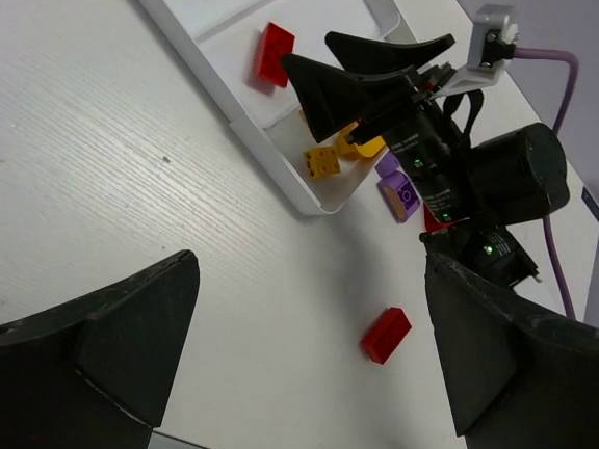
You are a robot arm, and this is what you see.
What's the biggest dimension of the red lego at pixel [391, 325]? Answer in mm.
Approx. 68 millimeters.

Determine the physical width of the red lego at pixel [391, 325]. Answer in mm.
Approx. 39 millimeters.

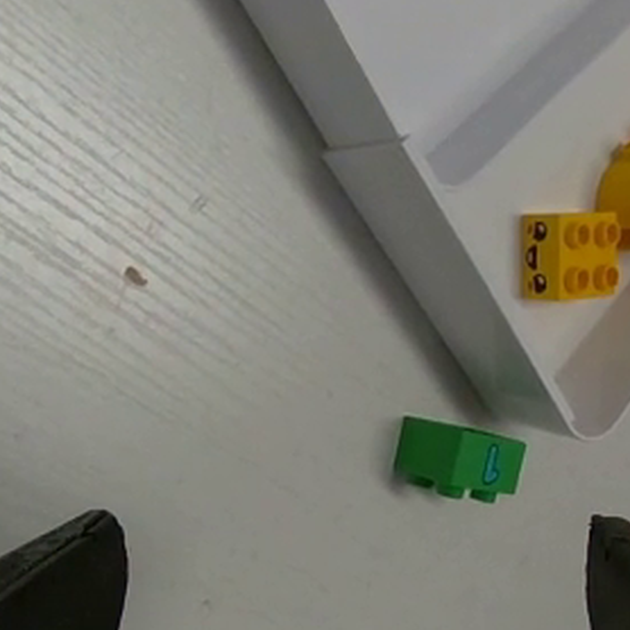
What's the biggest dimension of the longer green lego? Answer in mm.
Approx. 44 millimeters.

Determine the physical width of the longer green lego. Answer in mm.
Approx. 25 millimeters.

